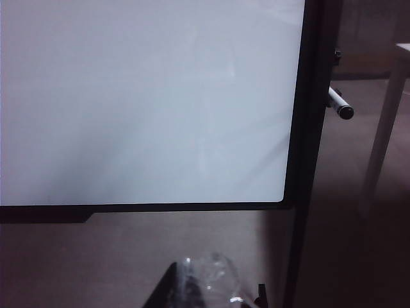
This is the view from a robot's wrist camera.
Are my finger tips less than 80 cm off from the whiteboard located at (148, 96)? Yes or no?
yes
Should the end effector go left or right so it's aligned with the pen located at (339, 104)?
right
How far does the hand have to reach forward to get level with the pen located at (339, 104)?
26.0 cm
